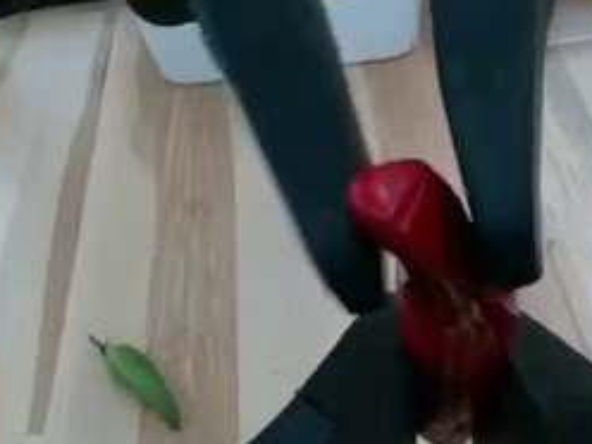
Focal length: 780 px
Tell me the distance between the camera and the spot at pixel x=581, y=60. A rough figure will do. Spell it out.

forty-nine centimetres

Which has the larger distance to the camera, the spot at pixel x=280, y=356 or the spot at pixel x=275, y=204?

the spot at pixel x=275, y=204

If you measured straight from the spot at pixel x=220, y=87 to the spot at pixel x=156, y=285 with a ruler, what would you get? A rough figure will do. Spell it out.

seventeen centimetres

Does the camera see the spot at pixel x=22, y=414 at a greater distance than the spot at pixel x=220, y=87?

no

